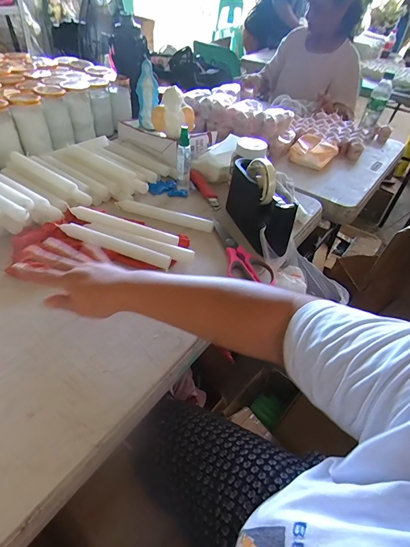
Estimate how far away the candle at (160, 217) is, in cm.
62.9
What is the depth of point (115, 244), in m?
0.524
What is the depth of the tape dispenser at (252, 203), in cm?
59.0
